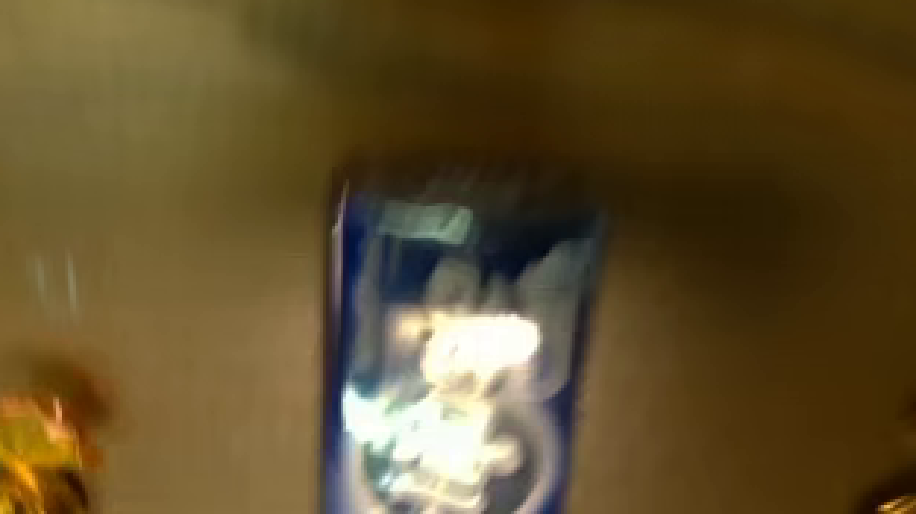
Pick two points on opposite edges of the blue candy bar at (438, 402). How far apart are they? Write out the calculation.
True size ≈ 3.6 cm
Edge pixels: (325, 393), (577, 414)
Size in pixels = √((577 - 325)² + (414 - 393)²) = 253 px
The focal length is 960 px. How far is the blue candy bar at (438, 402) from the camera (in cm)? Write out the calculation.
Depth = focal length · true size / size in pixels = 960 · 3.6 / 253 = 13.7 cm
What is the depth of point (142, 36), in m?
0.15
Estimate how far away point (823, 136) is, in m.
0.15
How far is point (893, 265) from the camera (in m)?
0.16
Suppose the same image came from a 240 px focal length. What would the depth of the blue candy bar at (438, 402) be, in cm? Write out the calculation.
Depth = focal length · true size / size in pixels = 240 · 3.6 / 253 = 3.4 cm
